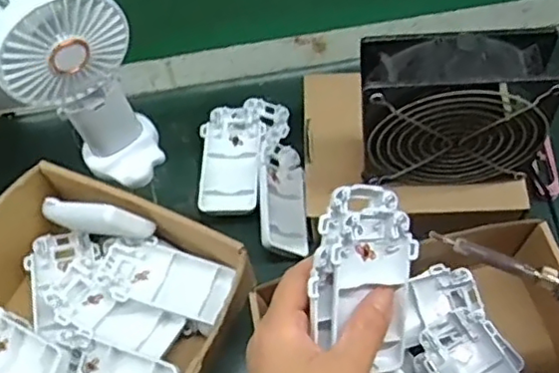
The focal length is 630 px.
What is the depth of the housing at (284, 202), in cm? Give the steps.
Edges: (278, 146), (287, 257)
Physical size ~ 8.9 cm
Size in the image = sqrt((287 - 278)**2 + (257 - 146)**2) = 111 px
Distance = focal length * physical size / size in the image = 630 * 8.9 / 111 = 50.5 cm
